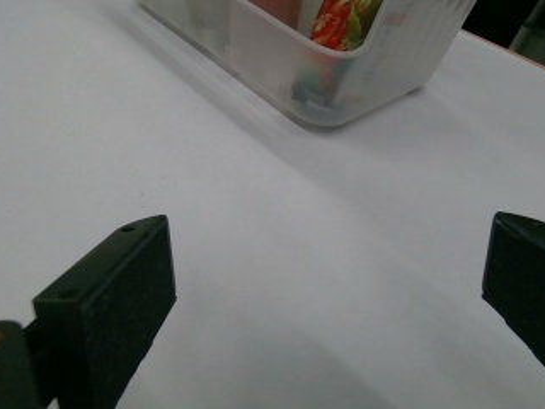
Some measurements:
How far into the scene is the spot at [304, 138], counting from the camera?
Answer:
8.2 inches from the camera.
Check which of the spot at [346, 190] and the spot at [516, 29] is farther from the camera.
Answer:
The spot at [516, 29].
Which one's further back, the spot at [162, 120] or the spot at [55, 244]?
Answer:
The farther one is the spot at [162, 120].
Quick one: depth of the spot at [261, 333]?
Answer:
Roughly 5.2 inches.
How far into the scene is the spot at [484, 188], counting from the camera?
Answer:
It's roughly 7.8 inches from the lens.
What's the as-the-crow-flies distance from the spot at [346, 190] to the spot at [162, 120]?
Answer:
I get 4.1 inches.
